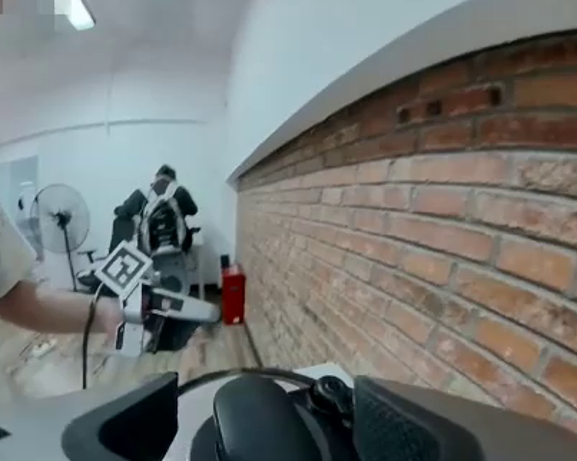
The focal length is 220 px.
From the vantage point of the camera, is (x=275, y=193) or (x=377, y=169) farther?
(x=275, y=193)

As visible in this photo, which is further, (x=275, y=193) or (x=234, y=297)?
(x=234, y=297)

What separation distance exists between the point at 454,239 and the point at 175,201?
5.939ft

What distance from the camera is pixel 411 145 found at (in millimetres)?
416

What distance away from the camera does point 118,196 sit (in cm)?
221.1

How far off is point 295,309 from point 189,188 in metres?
2.220

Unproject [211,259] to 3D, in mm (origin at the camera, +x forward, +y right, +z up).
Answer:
(2631, -982, -355)

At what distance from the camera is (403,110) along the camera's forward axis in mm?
431

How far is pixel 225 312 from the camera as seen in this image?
1.878 m

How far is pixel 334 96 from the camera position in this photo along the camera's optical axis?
500 mm

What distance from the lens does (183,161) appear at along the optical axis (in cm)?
246.6

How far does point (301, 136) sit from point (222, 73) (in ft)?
8.096

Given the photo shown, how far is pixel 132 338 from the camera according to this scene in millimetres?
230

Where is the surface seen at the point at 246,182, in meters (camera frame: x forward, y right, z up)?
(2.047, -0.385, 0.460)

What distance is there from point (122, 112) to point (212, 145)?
1.226 meters

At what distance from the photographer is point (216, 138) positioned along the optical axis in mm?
2574

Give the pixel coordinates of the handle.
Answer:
[262, 451]

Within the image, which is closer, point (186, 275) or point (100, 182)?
point (186, 275)
